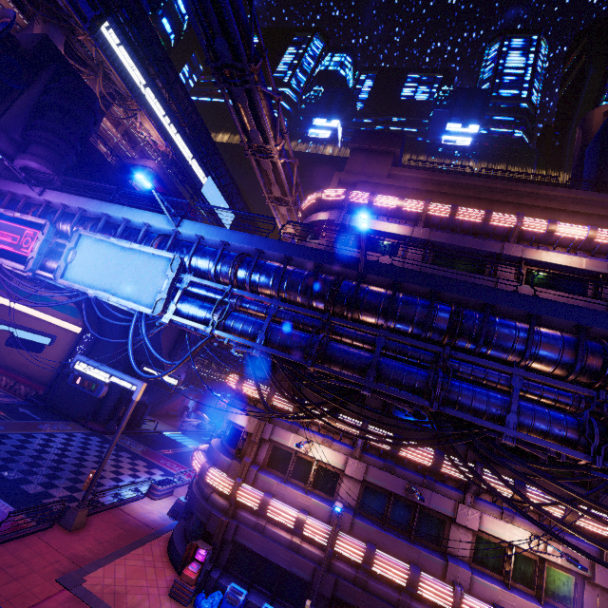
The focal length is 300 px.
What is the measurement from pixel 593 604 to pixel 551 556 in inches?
122

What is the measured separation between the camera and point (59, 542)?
13.6 metres

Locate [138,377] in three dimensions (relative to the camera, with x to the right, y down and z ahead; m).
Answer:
(-18.06, 8.02, 33.12)

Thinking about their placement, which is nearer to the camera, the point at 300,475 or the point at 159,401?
the point at 300,475

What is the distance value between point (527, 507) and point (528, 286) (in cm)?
1052

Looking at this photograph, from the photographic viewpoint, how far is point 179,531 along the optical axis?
651 inches

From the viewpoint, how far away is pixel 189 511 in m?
18.1

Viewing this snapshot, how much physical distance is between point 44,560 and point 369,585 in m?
13.5

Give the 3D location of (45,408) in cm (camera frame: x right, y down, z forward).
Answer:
(-2625, 1065, 3083)

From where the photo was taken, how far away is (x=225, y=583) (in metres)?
13.9

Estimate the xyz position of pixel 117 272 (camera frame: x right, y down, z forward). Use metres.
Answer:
(-9.47, -1.61, 15.42)

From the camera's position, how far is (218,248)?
52.1 feet

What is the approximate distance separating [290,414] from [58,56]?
32.3 metres

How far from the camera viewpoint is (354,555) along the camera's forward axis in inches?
511

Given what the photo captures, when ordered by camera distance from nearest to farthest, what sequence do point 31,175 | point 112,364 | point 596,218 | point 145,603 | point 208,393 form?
point 145,603 → point 596,218 → point 31,175 → point 112,364 → point 208,393

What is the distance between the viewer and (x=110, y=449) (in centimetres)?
1596

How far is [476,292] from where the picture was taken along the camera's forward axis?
463 inches

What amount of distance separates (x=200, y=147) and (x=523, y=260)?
57.3 meters

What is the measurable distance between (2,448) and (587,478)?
104 ft

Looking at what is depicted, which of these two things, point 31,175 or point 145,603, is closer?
point 145,603

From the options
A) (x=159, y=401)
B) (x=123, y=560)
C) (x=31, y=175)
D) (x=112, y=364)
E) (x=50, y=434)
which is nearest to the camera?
(x=123, y=560)

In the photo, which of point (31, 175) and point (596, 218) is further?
point (31, 175)

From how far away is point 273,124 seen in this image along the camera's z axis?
1958 cm
